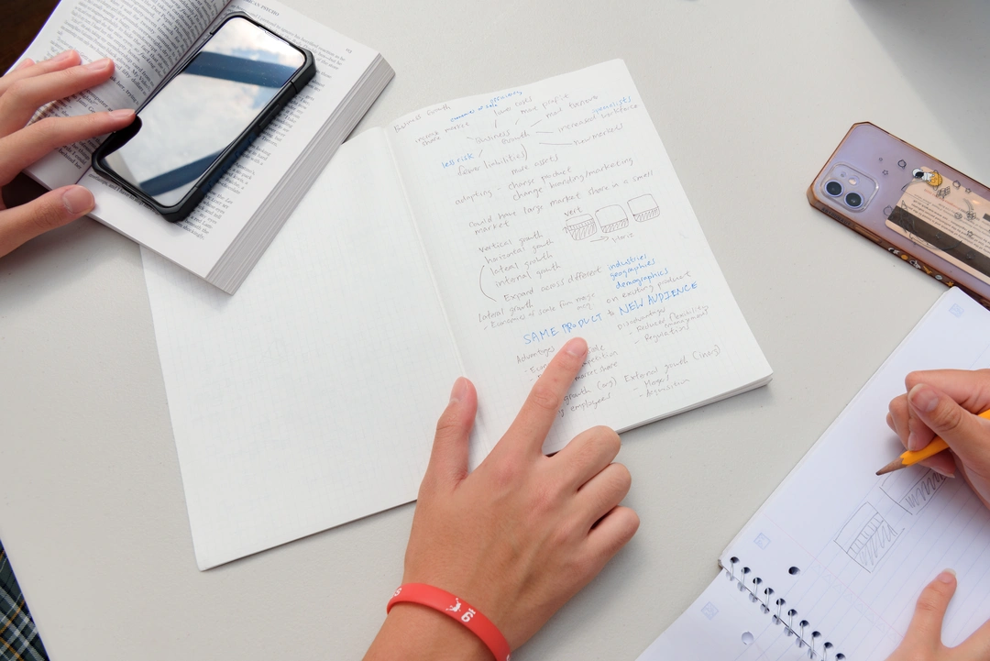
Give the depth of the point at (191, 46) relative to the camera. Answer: ~51.8 centimeters.
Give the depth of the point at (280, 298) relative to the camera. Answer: ~48.1 centimeters.
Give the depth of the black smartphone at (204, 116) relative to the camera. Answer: ~48.3 centimeters.
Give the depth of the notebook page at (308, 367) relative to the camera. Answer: ~46.7 centimeters.
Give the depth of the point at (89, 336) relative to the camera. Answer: ~48.0 centimeters.
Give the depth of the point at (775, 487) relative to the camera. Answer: ~44.5 centimeters.
